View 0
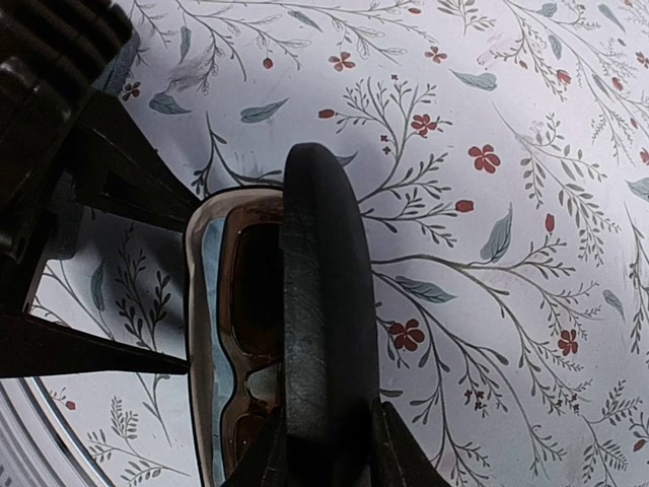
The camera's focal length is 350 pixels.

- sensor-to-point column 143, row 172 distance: 12.1 centimeters.
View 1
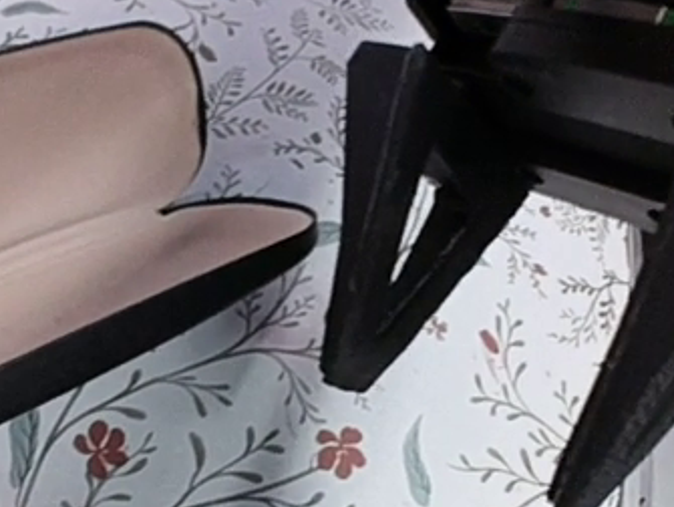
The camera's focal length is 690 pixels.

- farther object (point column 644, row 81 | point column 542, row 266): Point column 542, row 266.
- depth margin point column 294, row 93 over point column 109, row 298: 12.8 centimeters.
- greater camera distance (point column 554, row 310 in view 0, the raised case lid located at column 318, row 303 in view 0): Point column 554, row 310 in view 0.
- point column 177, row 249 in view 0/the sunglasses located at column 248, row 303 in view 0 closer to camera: The sunglasses located at column 248, row 303 in view 0.
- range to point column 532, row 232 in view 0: 15.2 centimeters.
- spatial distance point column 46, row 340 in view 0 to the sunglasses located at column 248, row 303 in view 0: 7.6 centimeters.
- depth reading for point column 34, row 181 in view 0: 8.3 centimeters.
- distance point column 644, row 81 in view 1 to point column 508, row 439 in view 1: 16.1 centimeters.
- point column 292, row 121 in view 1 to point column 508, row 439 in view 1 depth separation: 4.4 centimeters.
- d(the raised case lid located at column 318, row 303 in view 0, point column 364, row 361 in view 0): 2.4 centimeters.
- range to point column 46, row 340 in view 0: 7.7 centimeters.
